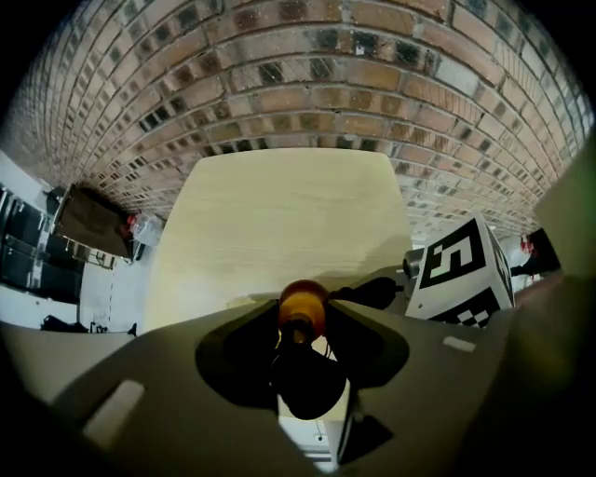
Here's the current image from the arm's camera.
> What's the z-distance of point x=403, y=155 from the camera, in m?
0.328
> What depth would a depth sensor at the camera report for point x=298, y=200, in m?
0.297
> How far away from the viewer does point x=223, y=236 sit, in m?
0.280
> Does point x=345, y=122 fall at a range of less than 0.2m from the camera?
No
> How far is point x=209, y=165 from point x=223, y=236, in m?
0.275
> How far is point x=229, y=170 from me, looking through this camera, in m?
0.356
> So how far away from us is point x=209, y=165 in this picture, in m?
0.378
